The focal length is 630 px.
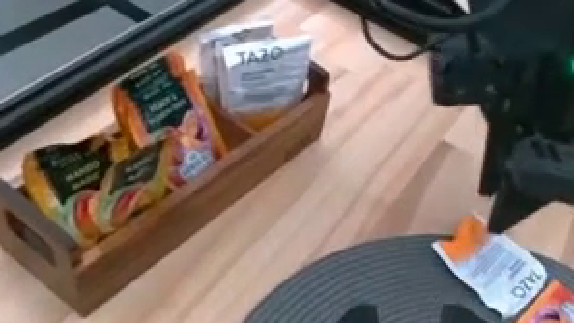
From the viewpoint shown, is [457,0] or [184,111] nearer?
[184,111]

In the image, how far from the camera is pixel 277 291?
415 mm

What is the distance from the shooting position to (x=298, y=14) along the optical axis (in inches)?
26.08

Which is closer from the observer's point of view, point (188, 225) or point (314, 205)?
point (188, 225)

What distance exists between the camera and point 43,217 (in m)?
0.358

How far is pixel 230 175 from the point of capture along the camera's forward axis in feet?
1.444

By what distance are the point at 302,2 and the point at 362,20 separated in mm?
65

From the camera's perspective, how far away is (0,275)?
1.305ft

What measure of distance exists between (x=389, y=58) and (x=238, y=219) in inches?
10.39

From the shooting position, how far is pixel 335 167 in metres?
0.511

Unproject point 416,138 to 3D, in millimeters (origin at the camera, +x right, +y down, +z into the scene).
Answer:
(116, -20, 552)

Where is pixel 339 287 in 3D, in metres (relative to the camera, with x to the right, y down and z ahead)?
(0.036, 0.086, 0.423)

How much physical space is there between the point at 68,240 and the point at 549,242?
35.9 centimetres

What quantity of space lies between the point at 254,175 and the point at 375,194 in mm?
100

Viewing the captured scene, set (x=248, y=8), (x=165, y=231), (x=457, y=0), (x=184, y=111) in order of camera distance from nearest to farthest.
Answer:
(x=165, y=231)
(x=184, y=111)
(x=248, y=8)
(x=457, y=0)

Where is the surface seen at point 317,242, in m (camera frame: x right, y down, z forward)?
(0.023, 0.059, 0.452)

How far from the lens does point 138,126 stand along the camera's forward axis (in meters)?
0.427

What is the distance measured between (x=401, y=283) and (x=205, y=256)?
0.137 metres

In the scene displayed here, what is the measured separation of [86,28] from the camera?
1990 mm

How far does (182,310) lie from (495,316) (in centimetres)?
21.6

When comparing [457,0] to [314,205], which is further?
[457,0]

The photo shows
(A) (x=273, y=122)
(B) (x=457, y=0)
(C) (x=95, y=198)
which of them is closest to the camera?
(C) (x=95, y=198)

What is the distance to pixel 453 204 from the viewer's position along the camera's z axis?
501 millimetres
